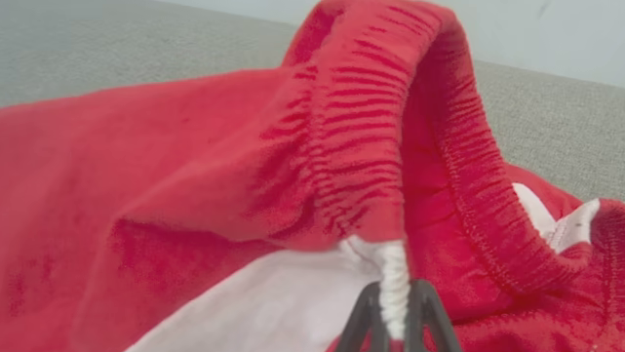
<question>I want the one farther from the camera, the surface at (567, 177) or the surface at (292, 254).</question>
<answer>The surface at (567, 177) is further away.</answer>
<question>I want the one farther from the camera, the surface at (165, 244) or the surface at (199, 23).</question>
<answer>The surface at (199, 23) is further away.</answer>
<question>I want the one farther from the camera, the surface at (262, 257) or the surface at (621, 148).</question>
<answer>The surface at (621, 148) is further away.</answer>
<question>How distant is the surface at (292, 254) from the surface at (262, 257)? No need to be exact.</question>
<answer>Just about 7 millimetres.</answer>
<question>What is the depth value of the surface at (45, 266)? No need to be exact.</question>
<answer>That's 136 millimetres.</answer>
